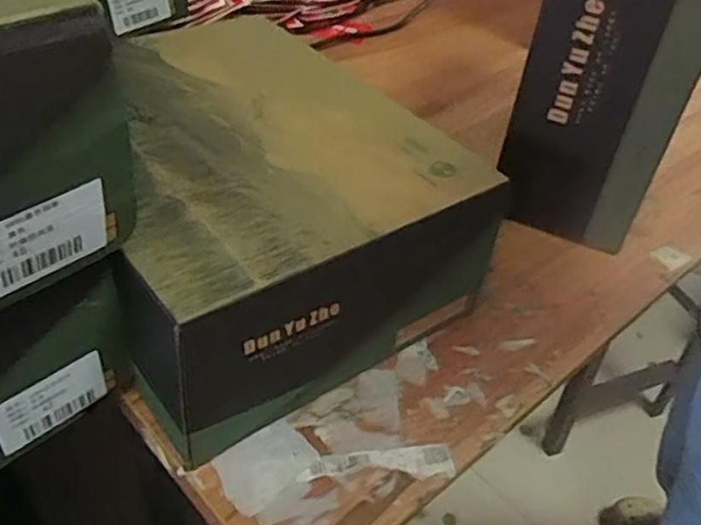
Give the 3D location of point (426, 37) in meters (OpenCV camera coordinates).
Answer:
(0.110, -0.326, 0.982)

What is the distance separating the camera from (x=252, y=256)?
38.5 centimetres

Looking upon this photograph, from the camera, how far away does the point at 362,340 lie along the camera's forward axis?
0.451m

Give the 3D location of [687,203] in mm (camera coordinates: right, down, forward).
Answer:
(352, -61, 711)

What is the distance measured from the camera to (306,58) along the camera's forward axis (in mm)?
576

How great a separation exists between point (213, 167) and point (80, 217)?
0.135m

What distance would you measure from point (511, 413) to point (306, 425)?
0.144m

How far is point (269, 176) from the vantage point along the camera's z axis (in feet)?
1.464

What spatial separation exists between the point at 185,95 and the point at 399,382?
267mm

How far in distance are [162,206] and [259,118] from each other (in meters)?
0.118

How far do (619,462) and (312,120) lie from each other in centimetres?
111.9

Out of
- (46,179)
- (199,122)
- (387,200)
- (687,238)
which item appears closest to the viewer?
(46,179)

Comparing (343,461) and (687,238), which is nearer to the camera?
(343,461)

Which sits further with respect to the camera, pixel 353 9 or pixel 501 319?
pixel 353 9

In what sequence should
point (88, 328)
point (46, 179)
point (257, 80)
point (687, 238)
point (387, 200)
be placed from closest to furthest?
point (46, 179) < point (88, 328) < point (387, 200) < point (257, 80) < point (687, 238)

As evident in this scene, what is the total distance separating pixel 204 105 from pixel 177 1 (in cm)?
31.8

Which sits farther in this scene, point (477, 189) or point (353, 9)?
point (353, 9)

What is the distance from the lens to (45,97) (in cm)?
27.5

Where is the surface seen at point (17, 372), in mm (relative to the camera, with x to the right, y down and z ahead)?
(-179, 59, 373)

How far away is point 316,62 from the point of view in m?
0.574

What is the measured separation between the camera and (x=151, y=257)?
14.79 inches

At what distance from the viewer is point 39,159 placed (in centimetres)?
28.8

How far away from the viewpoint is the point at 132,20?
734 millimetres
